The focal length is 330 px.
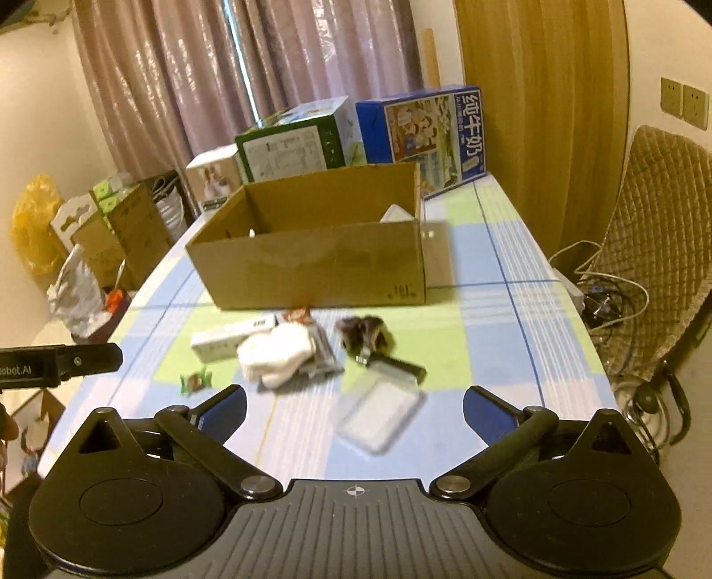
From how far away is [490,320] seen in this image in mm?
409

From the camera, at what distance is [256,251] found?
430 millimetres

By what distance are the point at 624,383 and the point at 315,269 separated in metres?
0.56

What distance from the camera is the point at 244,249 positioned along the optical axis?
16.97 inches

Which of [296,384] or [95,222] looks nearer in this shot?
[296,384]

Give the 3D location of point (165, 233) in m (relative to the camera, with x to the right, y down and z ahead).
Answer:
(-0.967, -0.377, 1.479)

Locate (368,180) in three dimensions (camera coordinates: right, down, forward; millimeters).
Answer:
(24, -221, 551)

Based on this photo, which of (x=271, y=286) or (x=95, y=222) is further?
(x=95, y=222)

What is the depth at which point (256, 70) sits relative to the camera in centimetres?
124.2

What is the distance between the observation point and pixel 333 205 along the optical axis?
59.7 cm

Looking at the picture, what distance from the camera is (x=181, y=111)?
4.485 feet

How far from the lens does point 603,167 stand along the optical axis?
2.335 ft

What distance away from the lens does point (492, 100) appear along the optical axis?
0.65 metres

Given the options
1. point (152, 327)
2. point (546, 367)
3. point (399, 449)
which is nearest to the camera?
point (399, 449)

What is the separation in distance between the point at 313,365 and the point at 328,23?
1508 millimetres

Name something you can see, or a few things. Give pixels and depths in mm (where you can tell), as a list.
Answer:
- long white carton (231, 338): 425 mm
- clear card sleeve (378, 417)
- quilted chair (658, 249)
- dark crumpled wrapper (365, 333): 396 mm
- open cardboard box (321, 272): 439 mm
- green-wrapped candy (196, 383): 402 mm

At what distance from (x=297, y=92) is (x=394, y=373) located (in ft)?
4.93

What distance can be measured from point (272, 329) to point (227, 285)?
0.13 meters
